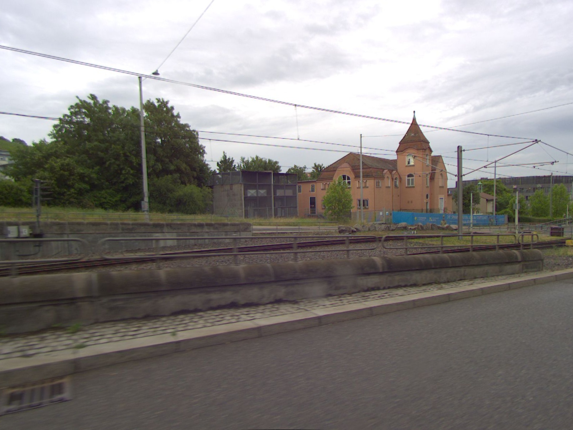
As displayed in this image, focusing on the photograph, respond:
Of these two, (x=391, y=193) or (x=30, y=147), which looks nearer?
(x=30, y=147)

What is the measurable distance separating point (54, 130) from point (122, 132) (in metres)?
14.3

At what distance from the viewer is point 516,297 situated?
675cm

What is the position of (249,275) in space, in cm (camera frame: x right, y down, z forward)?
(-56, 87, 528)

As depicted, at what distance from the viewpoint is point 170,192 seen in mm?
40533

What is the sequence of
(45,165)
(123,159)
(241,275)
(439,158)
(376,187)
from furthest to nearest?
(439,158)
(376,187)
(123,159)
(45,165)
(241,275)

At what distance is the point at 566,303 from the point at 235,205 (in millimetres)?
45266

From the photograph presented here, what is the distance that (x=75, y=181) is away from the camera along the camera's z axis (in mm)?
37405

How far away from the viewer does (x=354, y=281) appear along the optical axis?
6.40 metres

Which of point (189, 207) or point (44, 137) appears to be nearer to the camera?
point (189, 207)

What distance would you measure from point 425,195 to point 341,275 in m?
65.8

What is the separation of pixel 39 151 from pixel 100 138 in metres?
6.27

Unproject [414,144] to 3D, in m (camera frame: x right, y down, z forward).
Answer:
(23.46, -12.35, 64.82)

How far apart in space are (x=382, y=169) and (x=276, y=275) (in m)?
59.3

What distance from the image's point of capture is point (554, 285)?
8.07 m

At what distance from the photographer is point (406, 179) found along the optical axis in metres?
66.3

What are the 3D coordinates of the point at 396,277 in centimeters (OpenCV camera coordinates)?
(217, 119, 693)

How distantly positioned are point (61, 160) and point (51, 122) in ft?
30.8

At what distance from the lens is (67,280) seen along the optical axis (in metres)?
11.3

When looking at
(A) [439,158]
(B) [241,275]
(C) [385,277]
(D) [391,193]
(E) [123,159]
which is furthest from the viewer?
(A) [439,158]

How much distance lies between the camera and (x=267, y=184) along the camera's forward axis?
54176 mm

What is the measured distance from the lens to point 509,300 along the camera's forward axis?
6.62 metres

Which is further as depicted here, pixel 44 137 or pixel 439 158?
pixel 439 158
